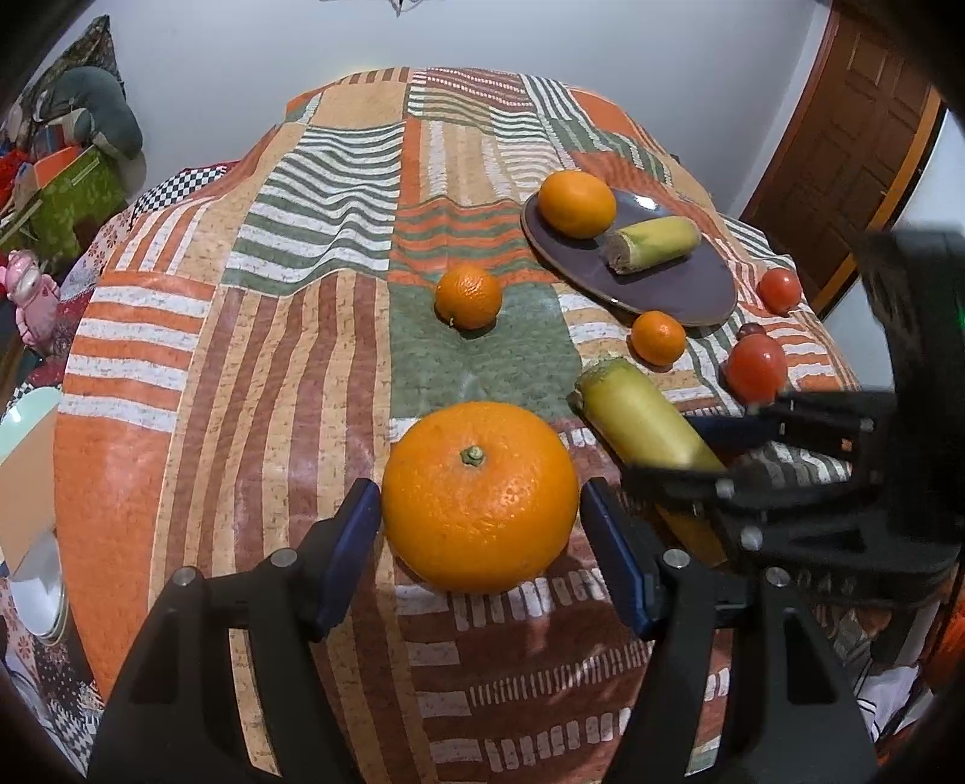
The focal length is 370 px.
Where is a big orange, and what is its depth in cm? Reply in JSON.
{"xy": [480, 488], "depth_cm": 10.0}
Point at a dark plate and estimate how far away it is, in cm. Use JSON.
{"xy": [692, 287], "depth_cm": 26.7}
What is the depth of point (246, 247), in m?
0.199
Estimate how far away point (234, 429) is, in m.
0.148
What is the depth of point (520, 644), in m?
0.112
